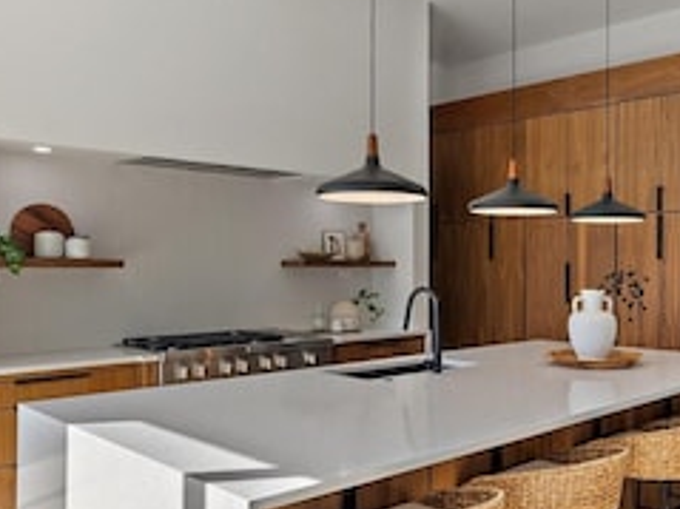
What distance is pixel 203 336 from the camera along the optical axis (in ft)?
16.4

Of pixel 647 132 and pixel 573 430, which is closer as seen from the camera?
pixel 573 430

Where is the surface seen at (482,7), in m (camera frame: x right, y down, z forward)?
(1.12, -1.89, 5.96)

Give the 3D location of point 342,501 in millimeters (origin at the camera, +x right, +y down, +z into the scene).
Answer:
(22, 728, 2317)

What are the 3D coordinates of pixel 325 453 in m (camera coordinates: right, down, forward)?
(-0.02, 0.51, 2.02)

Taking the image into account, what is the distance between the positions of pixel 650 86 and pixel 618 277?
53.0 inches

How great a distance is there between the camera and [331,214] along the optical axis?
606 centimetres

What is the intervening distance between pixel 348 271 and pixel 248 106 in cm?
170

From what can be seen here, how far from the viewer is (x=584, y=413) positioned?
8.12ft

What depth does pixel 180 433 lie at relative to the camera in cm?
227

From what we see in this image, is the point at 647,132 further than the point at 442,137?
No

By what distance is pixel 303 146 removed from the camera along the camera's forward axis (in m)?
5.20

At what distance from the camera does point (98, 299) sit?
5.02 m

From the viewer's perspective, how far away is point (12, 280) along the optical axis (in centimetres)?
471

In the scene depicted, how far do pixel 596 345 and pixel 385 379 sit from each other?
102 centimetres

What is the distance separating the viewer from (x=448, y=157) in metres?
6.81

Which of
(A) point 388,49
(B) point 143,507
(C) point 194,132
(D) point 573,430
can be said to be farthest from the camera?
(A) point 388,49

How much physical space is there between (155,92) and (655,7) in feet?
12.3

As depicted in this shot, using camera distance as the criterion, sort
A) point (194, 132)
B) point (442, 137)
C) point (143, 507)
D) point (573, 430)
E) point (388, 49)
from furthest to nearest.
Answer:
point (442, 137)
point (388, 49)
point (194, 132)
point (573, 430)
point (143, 507)

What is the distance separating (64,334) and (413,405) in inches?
114

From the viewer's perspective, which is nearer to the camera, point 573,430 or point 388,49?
point 573,430

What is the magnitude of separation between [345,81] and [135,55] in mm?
1479

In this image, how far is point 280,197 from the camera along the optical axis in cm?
578
